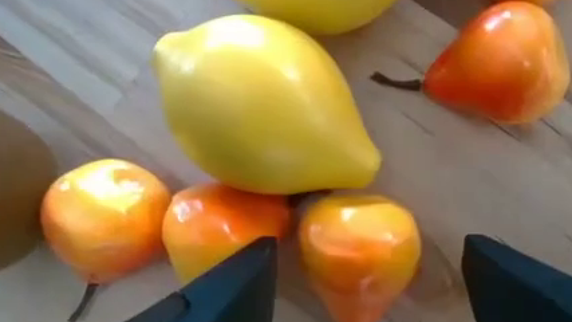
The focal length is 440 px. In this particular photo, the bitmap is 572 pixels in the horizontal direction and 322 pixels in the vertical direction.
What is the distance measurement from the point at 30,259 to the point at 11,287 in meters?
0.01

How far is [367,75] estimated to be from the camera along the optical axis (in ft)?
0.43

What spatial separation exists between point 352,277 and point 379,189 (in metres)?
0.03

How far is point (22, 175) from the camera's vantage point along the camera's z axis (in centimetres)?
12.8

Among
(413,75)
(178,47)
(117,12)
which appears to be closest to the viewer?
(178,47)

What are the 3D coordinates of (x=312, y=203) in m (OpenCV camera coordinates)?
(0.008, 0.012, 0.120)

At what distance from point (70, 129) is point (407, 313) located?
0.397ft

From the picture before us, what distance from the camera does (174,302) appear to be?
0.235 ft

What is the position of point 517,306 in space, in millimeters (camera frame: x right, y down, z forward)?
(43, 27, 75)

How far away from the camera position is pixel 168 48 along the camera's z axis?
4.33 inches

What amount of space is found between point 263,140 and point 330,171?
1.8 cm

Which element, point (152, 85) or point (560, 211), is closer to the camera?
point (560, 211)

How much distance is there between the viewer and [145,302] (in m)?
0.14

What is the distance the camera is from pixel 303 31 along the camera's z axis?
121 mm

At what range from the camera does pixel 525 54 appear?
9.8 cm

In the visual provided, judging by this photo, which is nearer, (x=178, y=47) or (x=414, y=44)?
(x=178, y=47)

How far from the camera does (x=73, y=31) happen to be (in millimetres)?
156
